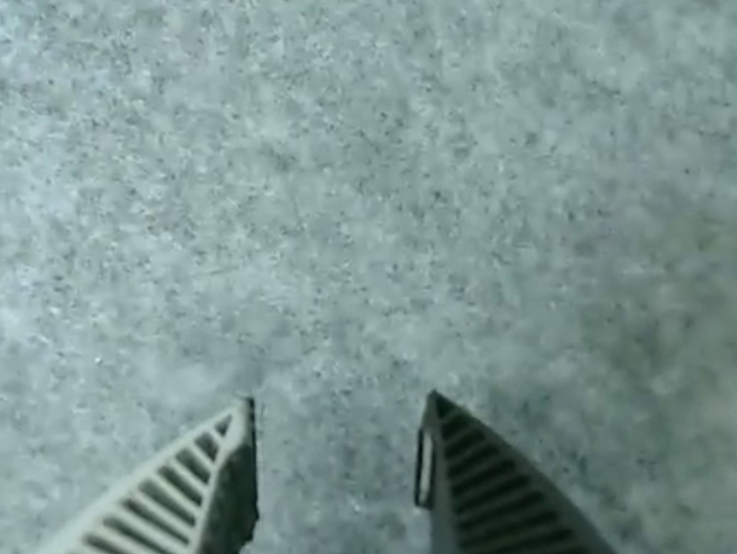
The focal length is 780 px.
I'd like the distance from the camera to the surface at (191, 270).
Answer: approx. 0.146 meters
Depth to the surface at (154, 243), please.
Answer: approx. 0.146 meters
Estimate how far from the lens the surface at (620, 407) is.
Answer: approx. 0.153 meters
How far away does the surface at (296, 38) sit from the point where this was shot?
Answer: approx. 0.154 meters
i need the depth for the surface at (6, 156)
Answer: approx. 0.146 meters
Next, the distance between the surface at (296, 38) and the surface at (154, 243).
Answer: approx. 0.048 meters
